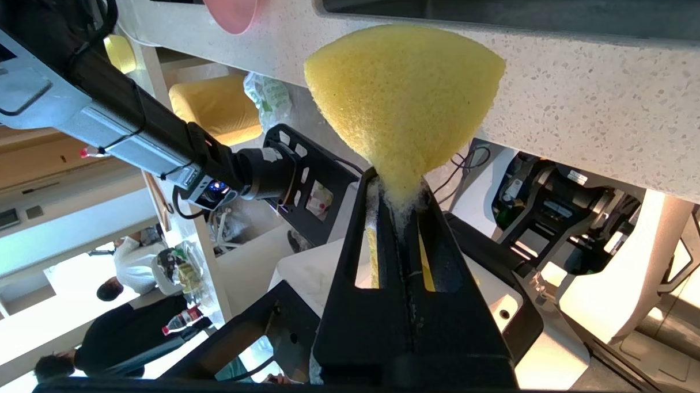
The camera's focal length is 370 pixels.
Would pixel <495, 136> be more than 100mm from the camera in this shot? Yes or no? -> Yes.
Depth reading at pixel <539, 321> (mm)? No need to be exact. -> 408mm.
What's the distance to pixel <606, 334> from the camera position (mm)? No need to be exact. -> 987mm.
